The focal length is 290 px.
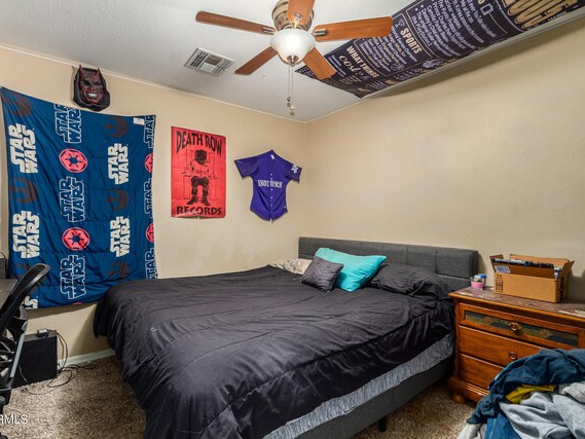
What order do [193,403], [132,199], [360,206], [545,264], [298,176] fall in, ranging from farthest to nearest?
[298,176], [360,206], [132,199], [545,264], [193,403]

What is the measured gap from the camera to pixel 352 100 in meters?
3.42

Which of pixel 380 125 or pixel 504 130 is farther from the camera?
pixel 380 125

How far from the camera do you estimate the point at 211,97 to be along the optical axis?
3362 mm

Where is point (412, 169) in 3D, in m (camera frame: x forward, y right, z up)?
(2.95, 1.19, 0.50)

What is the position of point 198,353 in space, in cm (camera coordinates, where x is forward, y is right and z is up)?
(130, -42, -60)

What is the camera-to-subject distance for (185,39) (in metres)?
2.27

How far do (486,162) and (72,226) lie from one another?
3579 mm

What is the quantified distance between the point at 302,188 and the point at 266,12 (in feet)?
7.98

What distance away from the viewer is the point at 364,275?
264 cm

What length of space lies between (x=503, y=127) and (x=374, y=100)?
52.7 inches

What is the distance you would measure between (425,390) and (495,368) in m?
0.54

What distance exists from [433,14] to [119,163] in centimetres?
281

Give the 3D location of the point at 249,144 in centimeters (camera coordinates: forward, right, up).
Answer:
(371, -55, 95)

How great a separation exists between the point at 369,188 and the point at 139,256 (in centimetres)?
253

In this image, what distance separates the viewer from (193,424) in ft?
3.52

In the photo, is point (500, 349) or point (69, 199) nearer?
point (500, 349)

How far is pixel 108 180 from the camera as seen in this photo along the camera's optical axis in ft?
8.93

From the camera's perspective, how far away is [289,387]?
1296mm

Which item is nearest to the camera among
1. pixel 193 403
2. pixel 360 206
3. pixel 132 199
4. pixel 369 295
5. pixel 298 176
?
pixel 193 403

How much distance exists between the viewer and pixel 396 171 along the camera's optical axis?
3.09 metres

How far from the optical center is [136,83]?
2.91 meters

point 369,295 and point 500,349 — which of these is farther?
point 369,295
